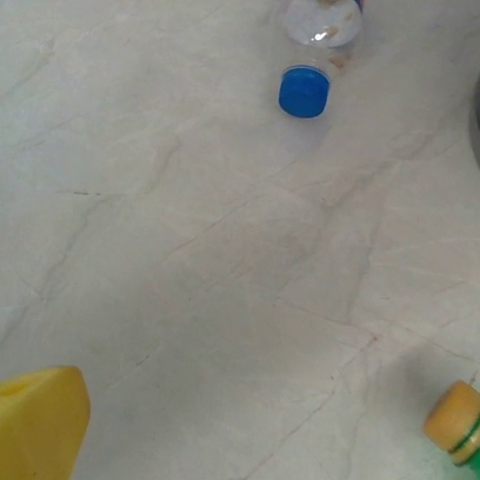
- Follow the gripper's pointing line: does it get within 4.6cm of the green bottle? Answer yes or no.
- No
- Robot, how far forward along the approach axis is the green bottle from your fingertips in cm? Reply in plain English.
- Looks like 6.6cm.
